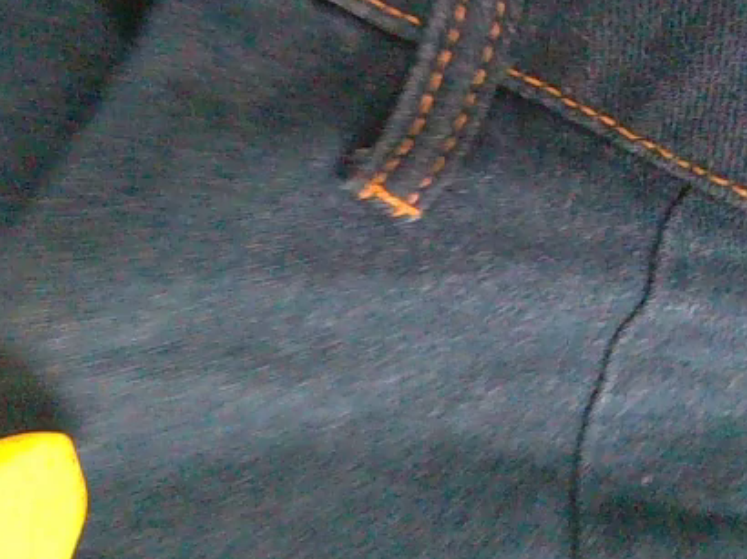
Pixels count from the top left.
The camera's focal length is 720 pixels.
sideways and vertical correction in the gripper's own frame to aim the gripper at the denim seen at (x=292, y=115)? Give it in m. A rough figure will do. 0.02 left, 0.04 up
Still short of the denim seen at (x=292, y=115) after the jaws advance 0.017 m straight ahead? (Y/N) Y
